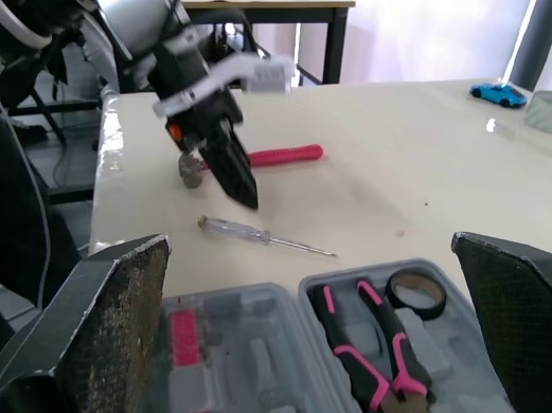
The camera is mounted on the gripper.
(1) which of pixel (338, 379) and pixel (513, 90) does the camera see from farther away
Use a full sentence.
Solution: When pixel (338, 379) and pixel (513, 90) are compared by camera distance, the farther is pixel (513, 90).
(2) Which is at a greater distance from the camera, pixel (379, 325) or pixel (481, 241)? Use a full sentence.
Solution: Between pixel (379, 325) and pixel (481, 241), the greater distance from the camera belongs to pixel (379, 325).
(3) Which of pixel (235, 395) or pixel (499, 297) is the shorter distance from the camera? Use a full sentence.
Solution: Comparing how far pixel (235, 395) and pixel (499, 297) are from the camera, the nearer is pixel (499, 297).
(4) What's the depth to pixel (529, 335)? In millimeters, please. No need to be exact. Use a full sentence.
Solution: From the viewpoint of this photo, pixel (529, 335) is 72 millimetres away.
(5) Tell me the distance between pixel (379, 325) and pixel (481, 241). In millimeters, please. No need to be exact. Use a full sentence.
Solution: Pixel (379, 325) and pixel (481, 241) are 215 millimetres apart.
